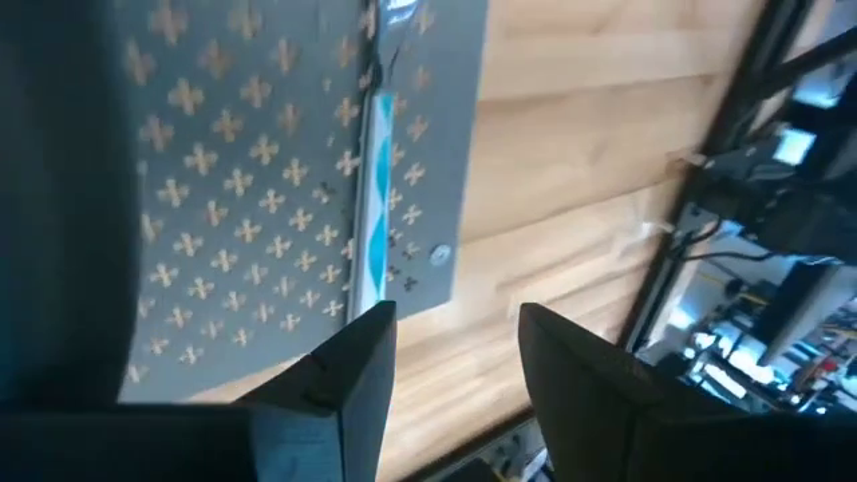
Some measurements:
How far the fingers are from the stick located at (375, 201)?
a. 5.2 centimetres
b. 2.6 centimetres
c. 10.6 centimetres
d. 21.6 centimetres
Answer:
a
